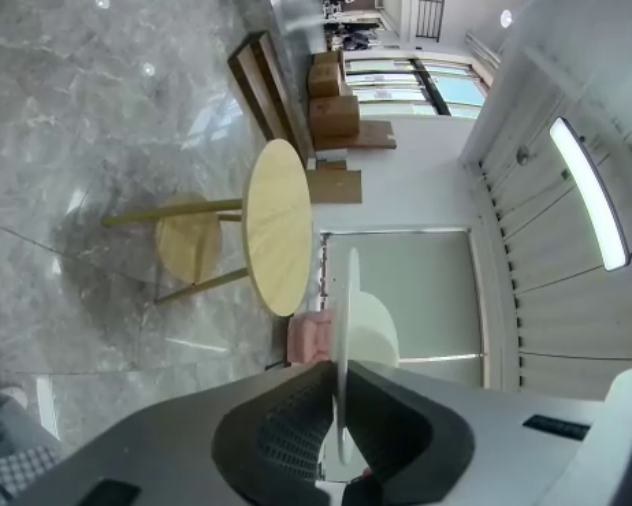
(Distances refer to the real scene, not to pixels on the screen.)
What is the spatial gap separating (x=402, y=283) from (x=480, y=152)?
223.6 centimetres

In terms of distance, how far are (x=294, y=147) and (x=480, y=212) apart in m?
2.613

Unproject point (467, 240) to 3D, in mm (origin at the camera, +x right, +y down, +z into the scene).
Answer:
(2069, -195, 2410)

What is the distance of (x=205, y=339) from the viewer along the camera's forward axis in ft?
3.655

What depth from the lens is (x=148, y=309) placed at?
0.774 meters

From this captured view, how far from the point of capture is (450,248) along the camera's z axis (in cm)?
242.6

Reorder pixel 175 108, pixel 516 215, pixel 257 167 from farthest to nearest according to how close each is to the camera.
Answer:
pixel 516 215 → pixel 175 108 → pixel 257 167

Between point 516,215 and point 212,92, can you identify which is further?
point 516,215

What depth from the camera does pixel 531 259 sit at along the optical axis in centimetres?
150.4

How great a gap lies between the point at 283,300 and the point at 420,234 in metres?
2.496

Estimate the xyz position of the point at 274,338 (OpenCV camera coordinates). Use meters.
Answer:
(-0.448, 0.891, 2.063)

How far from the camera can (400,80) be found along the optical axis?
3.974 m

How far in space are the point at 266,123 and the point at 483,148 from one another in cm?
283.6

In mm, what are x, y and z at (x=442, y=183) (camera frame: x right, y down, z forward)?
(1784, -1010, 2557)

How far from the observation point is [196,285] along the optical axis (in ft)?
2.506

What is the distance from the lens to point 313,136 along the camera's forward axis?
2825 millimetres

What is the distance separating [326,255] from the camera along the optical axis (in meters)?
2.729

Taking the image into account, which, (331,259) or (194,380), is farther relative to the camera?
(331,259)

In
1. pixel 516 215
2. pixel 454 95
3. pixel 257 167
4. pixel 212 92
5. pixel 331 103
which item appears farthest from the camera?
pixel 454 95

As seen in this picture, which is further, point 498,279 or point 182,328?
point 498,279

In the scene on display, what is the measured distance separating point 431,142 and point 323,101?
180.2 cm

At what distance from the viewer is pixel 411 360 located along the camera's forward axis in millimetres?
2115

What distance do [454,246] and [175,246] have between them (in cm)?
293.6
